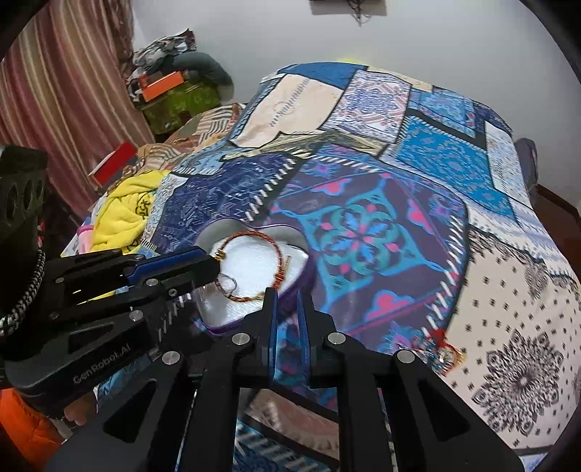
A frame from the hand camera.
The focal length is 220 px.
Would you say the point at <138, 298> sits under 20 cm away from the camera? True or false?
True
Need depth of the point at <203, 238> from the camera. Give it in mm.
184 mm
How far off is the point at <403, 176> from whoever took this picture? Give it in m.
0.218 m
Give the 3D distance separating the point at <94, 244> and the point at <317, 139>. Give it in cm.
51.7 cm
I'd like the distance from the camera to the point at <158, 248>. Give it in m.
0.274 m
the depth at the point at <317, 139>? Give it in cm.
29.4 cm
